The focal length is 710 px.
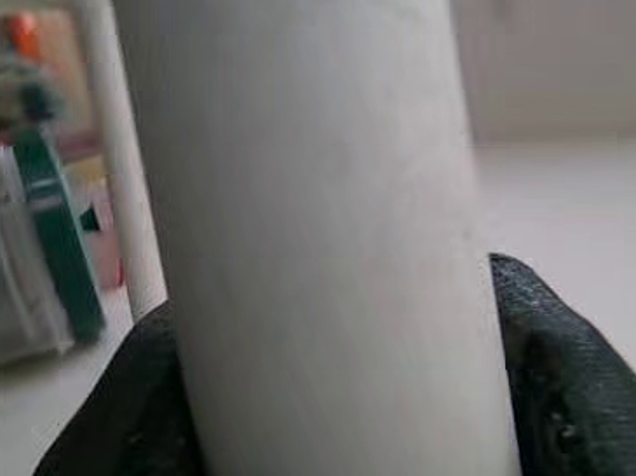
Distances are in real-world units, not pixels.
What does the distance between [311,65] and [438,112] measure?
12mm

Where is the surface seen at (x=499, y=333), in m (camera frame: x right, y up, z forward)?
(0.017, -0.009, 0.068)

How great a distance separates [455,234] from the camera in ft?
0.206

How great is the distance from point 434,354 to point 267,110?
25mm

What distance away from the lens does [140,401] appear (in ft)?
0.210

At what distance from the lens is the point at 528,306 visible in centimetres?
7.2

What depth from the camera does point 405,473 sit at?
61 mm

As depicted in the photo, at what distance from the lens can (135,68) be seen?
62mm

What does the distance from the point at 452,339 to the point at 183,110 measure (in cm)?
3.1

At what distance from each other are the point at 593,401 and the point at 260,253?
32 mm

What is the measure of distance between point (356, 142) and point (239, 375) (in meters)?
0.023

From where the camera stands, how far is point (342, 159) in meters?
0.058

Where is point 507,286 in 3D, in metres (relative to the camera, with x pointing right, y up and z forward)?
(0.020, -0.005, 0.076)

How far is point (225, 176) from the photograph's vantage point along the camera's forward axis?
0.194 ft

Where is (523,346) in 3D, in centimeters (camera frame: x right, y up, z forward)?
(2.0, -1.0, 6.9)

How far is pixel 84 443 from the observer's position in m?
0.062

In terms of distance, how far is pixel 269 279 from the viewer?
0.197ft
